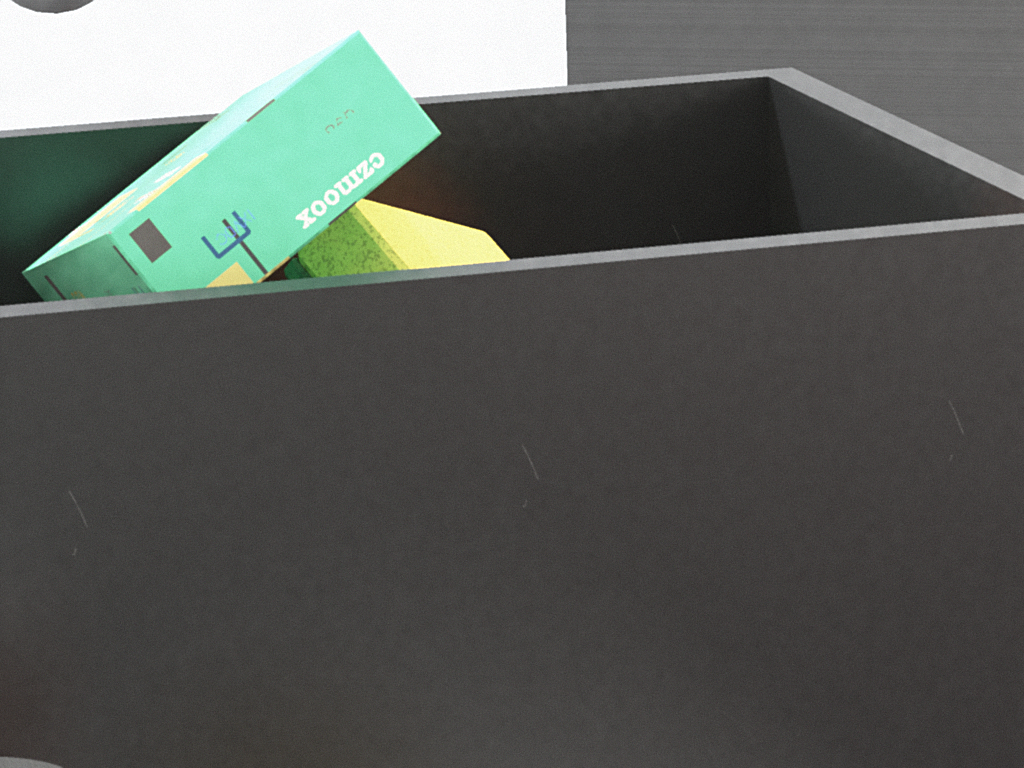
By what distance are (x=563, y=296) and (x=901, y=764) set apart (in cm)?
17.1

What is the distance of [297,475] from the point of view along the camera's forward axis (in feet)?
3.369

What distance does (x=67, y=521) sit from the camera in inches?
39.88

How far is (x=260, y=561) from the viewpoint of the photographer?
40.53 inches

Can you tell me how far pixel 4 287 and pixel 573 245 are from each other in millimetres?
188

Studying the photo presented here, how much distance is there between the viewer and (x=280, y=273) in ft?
4.170

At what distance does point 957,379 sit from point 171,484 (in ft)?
0.715

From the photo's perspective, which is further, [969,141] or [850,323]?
[969,141]

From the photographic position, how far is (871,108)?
123.8cm

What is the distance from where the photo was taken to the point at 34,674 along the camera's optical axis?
1.020 meters

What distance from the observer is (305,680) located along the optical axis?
1.041 m

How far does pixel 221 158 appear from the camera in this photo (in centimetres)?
107.1

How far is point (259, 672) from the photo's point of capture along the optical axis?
3.401 ft

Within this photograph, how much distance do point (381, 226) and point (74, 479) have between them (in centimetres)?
16.4

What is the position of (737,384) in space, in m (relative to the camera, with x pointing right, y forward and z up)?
(0.060, 1.054, 0.000)

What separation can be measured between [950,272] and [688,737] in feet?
0.477

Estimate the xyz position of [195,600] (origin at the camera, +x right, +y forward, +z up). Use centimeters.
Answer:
(-8.3, 102.7, -5.7)

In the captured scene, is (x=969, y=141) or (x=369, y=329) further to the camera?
(x=969, y=141)

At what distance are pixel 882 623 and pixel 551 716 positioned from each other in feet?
0.317

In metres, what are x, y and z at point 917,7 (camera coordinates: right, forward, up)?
(0.263, 2.553, 0.245)

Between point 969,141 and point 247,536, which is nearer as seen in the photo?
point 247,536
